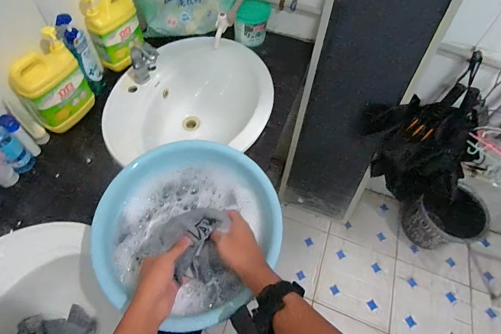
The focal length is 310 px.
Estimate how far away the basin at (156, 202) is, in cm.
57.5
